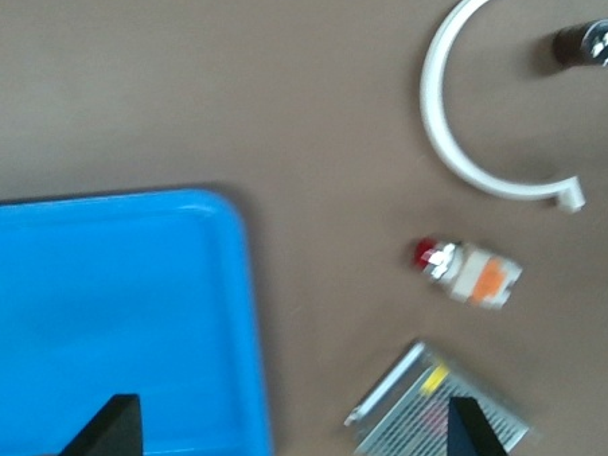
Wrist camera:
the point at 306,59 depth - 385 mm
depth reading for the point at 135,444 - 150 mm
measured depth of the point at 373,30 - 380 mm
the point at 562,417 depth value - 466 mm
